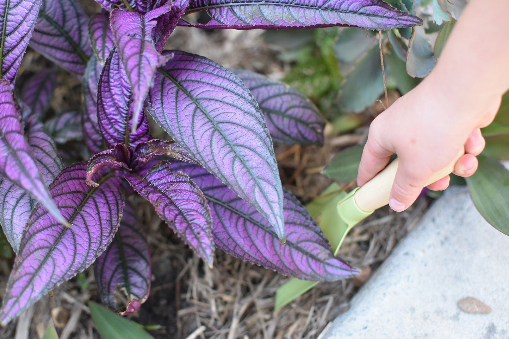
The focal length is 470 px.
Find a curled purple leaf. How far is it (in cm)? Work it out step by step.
Position in the image: (219, 128)
Endpoints: (168, 61), (283, 235)
Size in the image = sqrt((283 - 168)^2 + (235 - 61)^2) = 209 px
Real size: about 12.0 cm
Distance = focal length * real size / size in the image = 470 * 12.0 / 209 = 27.0 cm
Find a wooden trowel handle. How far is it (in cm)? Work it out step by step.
Position in the image: (385, 185)
Endpoints: (355, 199), (464, 153)
Size in the image = sqrt((464 - 355)^2 + (199 - 153)^2) = 118 px
Real size: about 7.2 cm
Distance = focal length * real size / size in the image = 470 * 7.2 / 118 = 28.7 cm
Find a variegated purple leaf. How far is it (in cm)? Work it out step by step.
Position in the image: (261, 237)
Endpoints: (170, 166), (348, 276)
Size in the image = sqrt((348 - 170)^2 + (276 - 166)^2) = 209 px
Real size: about 13.9 cm
Distance = focal length * real size / size in the image = 470 * 13.9 / 209 = 31.3 cm
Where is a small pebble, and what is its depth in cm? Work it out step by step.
Position in the image: (473, 306)
Endpoints: (457, 302), (490, 310)
Size in the image = sqrt((490 - 457)^2 + (310 - 302)^2) = 34 px
Real size: about 2.4 cm
Distance = focal length * real size / size in the image = 470 * 2.4 / 34 = 33.2 cm
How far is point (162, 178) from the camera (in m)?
0.290
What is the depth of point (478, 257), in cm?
34.7
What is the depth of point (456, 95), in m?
0.225
